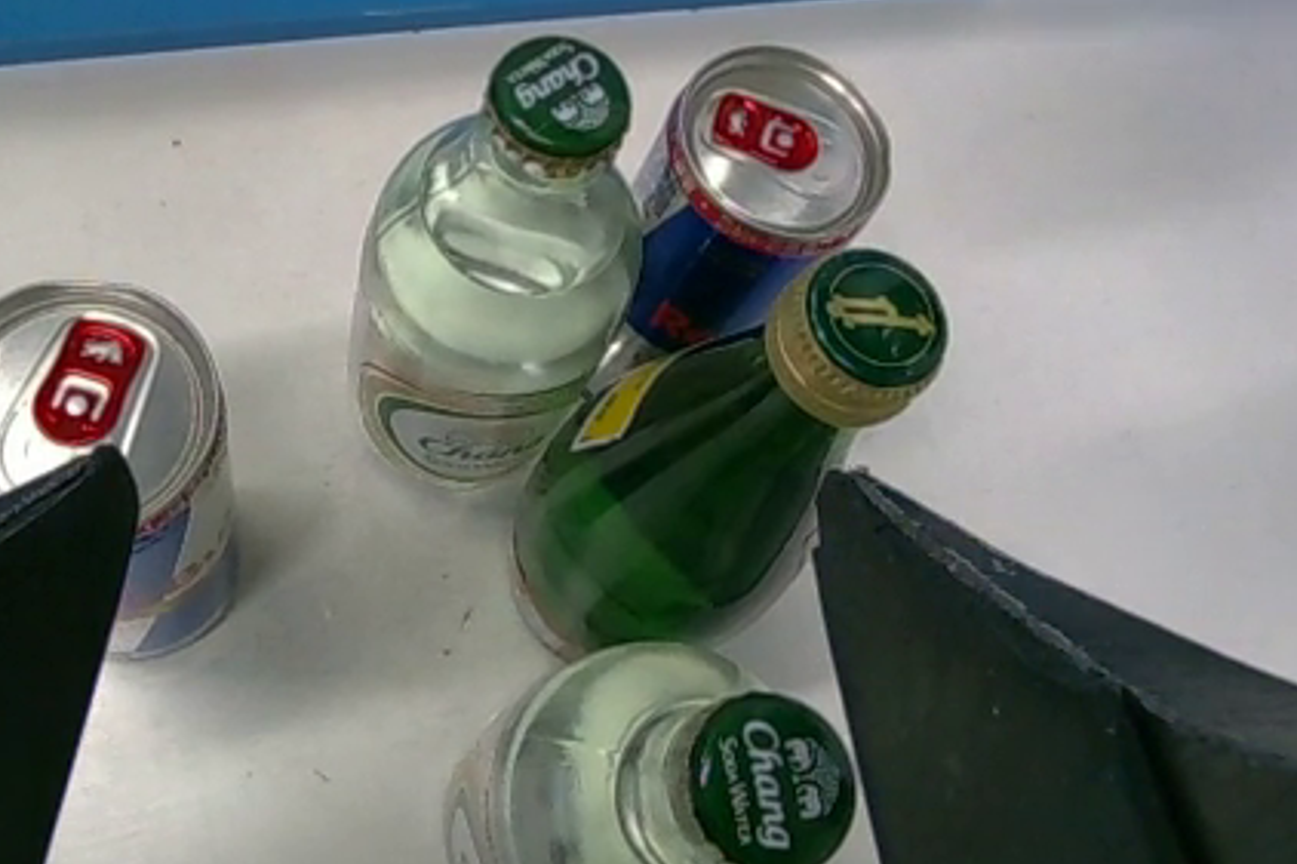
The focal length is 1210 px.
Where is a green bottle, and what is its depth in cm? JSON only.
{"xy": [668, 496], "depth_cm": 25.0}
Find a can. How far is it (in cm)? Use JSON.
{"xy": [69, 370], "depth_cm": 22.1}
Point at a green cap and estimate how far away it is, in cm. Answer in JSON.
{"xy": [772, 788], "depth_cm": 18.2}
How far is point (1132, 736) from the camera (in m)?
0.074
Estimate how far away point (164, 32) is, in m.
0.400
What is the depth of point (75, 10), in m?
0.395
